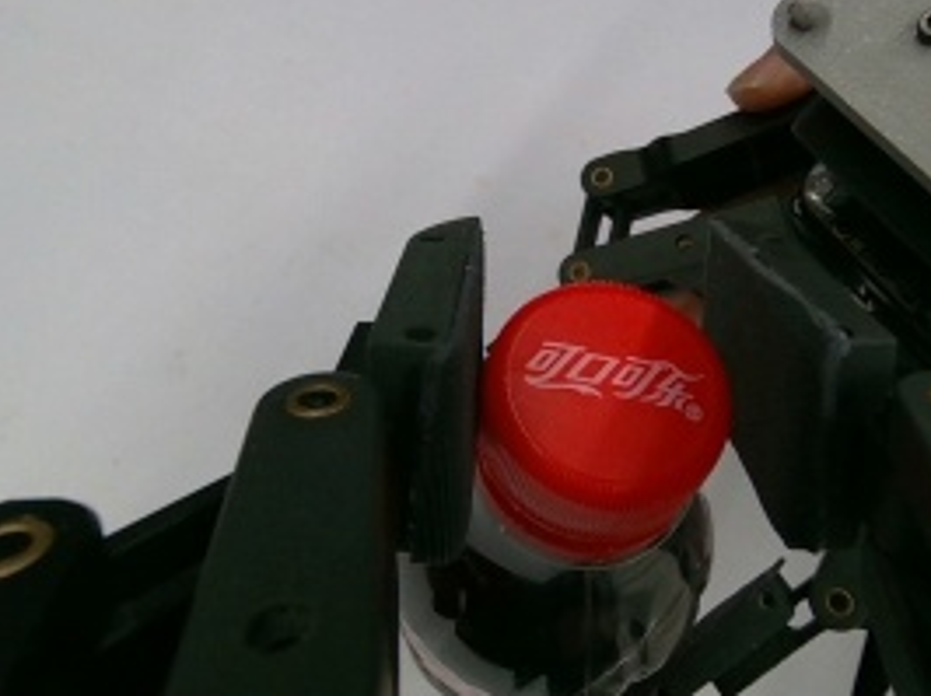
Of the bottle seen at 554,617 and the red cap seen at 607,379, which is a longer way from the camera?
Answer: bottle
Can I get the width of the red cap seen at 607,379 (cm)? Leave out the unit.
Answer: 3.0
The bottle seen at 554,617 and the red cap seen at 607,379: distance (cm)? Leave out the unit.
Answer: 5.2
